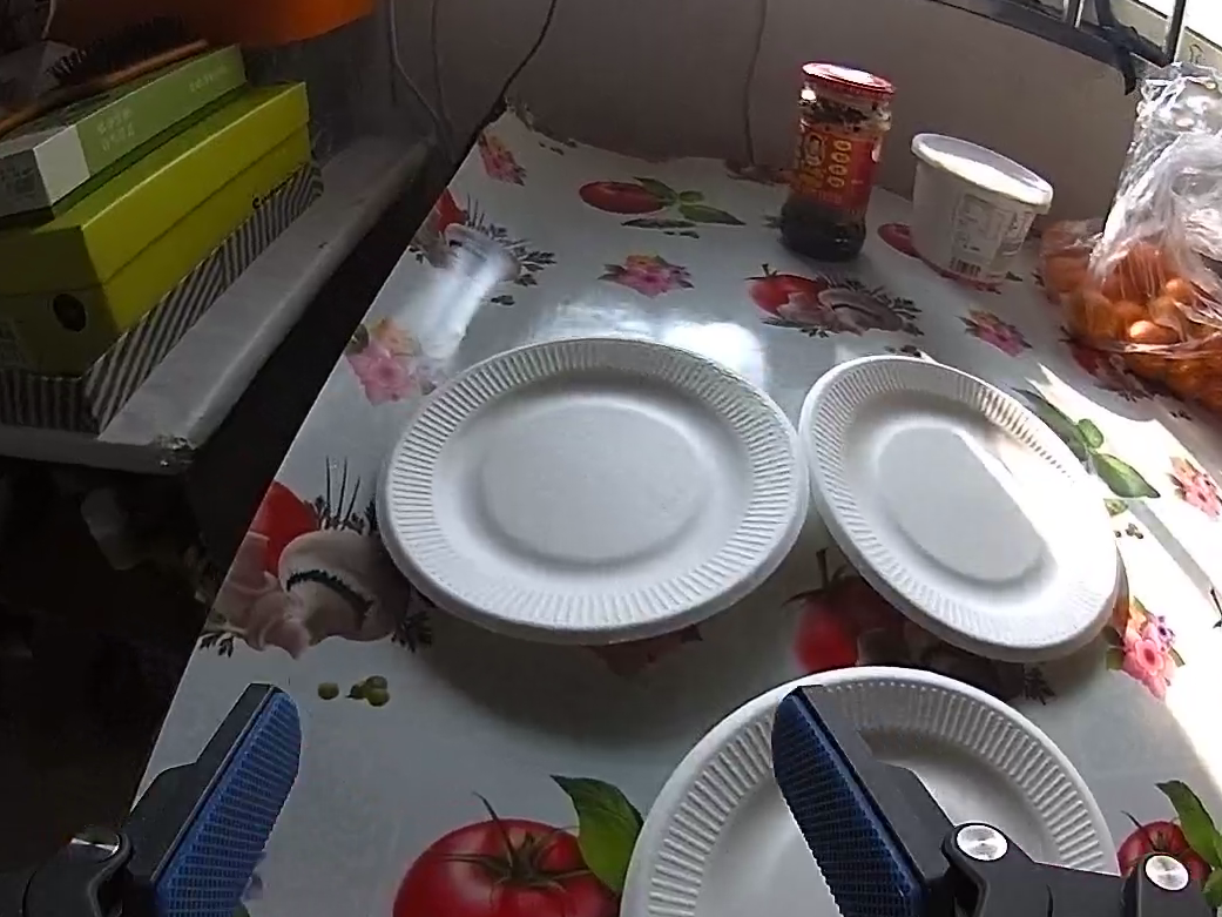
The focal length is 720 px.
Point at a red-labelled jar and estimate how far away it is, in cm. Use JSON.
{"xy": [843, 105], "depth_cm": 38.3}
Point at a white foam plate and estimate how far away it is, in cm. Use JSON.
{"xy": [947, 492], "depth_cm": 29.6}
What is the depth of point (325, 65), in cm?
54.6
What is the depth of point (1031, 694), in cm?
22.7
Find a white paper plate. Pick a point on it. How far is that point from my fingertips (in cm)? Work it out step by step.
Where the fingertips would meet: at (527, 691), depth: about 13.1 cm
White paper plate: at (595, 486), depth: about 30.4 cm
Ahead = object depth - fingertip depth = 30.4 - 13.1 = 17.3 cm
Right of the fingertips: about 2.8 cm
Down from the fingertips: about -4.2 cm
Total distance = sqrt(ahead^2 + right^2 + down^2) = sqrt(17.3^2 + 2.8^2 + (-4.2)^2) = 18.0 cm
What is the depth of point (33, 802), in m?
0.781
